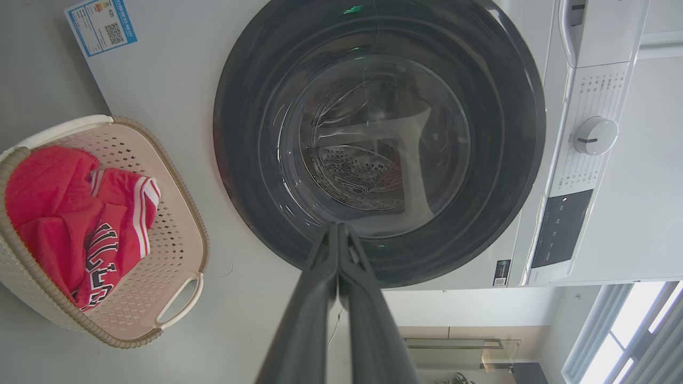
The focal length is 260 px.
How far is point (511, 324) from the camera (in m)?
1.826
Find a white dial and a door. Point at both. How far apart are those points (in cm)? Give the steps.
White dial: at (595, 135), depth ~ 34.7 cm
Door: at (256, 176), depth ~ 40.2 cm
Offset in the image plane ~ 48.7 cm
Depth offset = 40.2 - 34.7 = 5.5 cm
Total distance = sqrt(offset in the image plane**2 + depth offset**2) = sqrt(48.7**2 + 5.5**2) = 49.0 cm
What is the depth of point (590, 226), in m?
0.435
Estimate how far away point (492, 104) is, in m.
0.330
